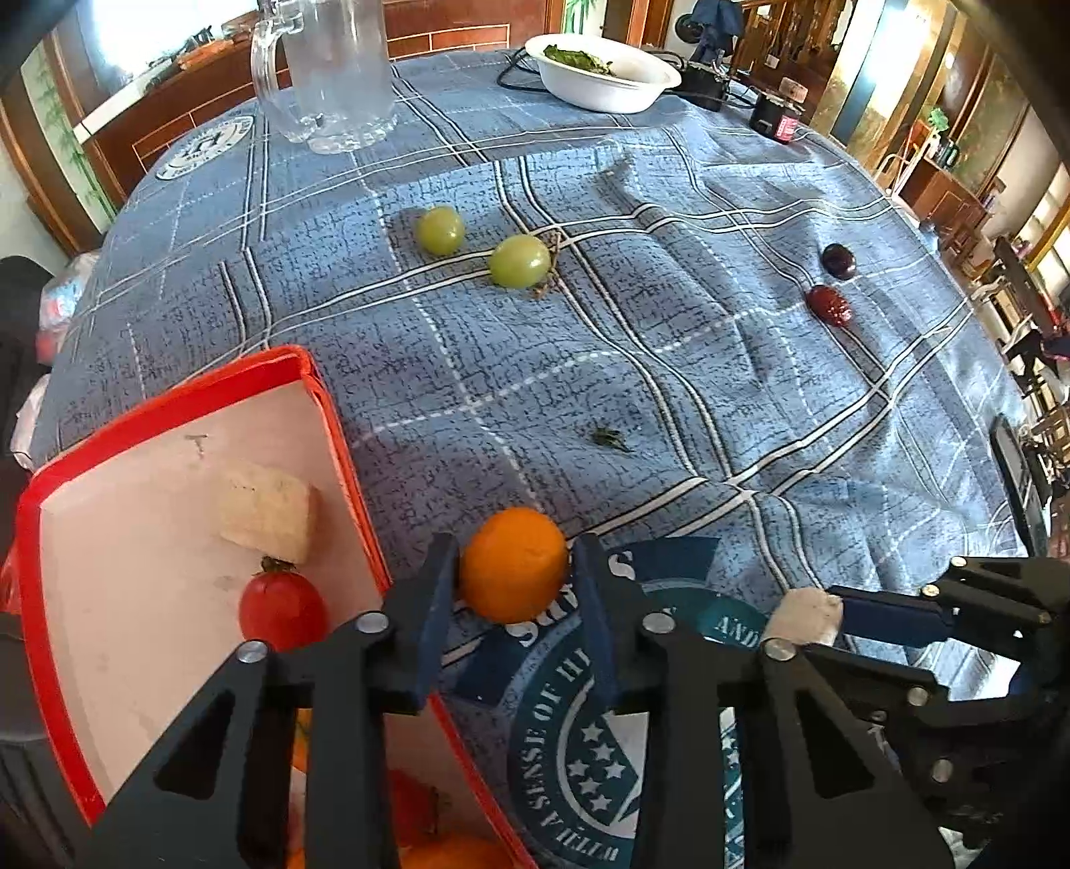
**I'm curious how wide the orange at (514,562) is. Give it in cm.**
I'd estimate 2.9 cm.

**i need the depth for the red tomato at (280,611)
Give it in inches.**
3.9 in, roughly.

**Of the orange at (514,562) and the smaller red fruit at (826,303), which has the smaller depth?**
That's the orange.

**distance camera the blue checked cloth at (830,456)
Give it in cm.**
Looks like 15.9 cm.

